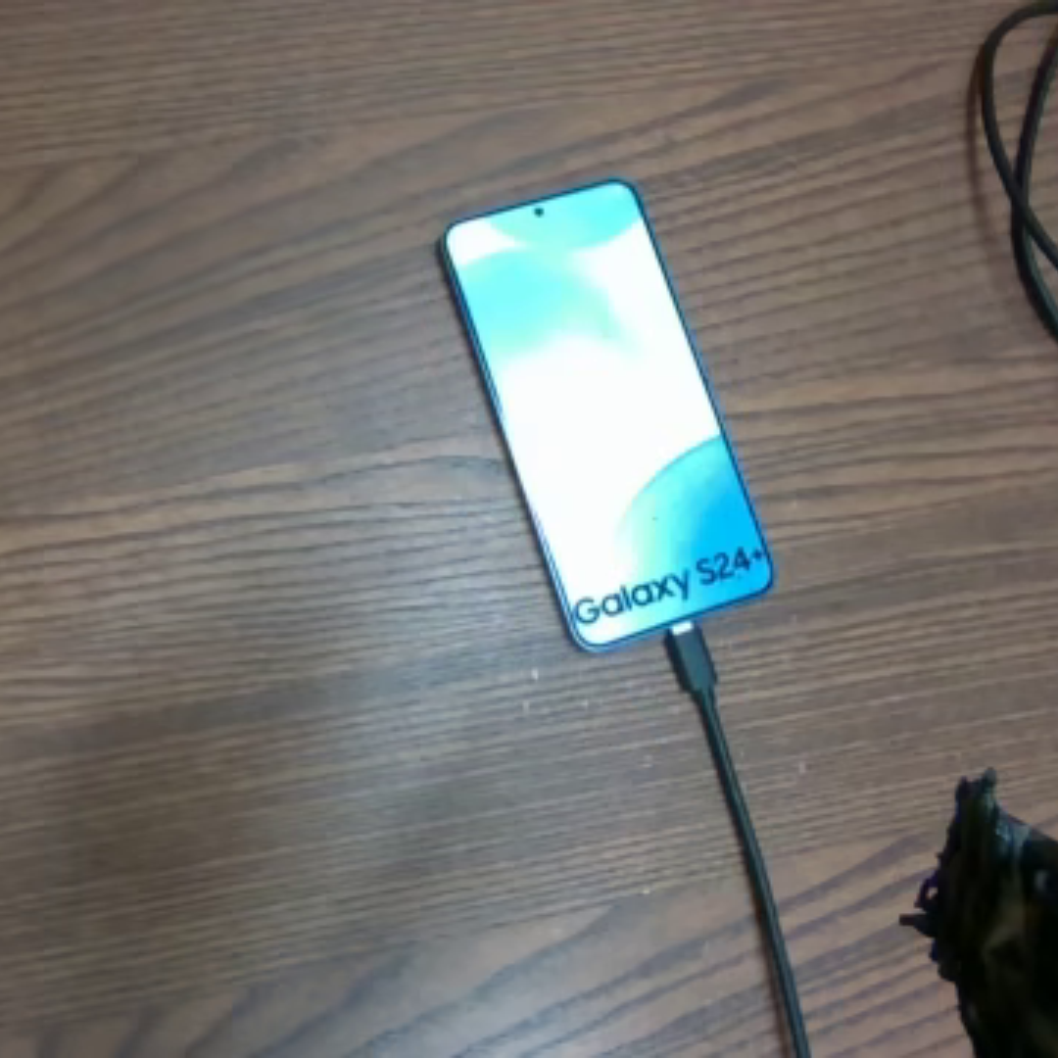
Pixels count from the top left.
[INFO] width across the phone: 7 centimetres
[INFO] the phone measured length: 16 centimetres
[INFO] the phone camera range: 33 centimetres
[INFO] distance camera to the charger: 32 centimetres
